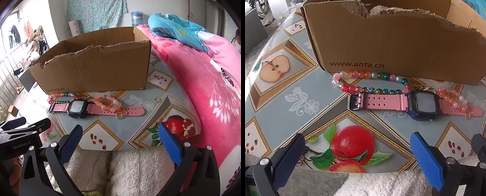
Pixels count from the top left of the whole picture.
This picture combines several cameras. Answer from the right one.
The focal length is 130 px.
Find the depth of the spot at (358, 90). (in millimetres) 177 mm.
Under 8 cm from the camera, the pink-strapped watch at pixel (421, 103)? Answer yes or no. No.
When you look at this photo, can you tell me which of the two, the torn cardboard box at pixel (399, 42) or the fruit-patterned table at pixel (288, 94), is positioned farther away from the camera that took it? The fruit-patterned table.
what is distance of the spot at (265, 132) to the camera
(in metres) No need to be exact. 0.14 m.
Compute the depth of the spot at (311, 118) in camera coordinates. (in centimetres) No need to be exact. 16 cm.
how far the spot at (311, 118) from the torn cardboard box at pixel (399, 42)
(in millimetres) 146 mm.
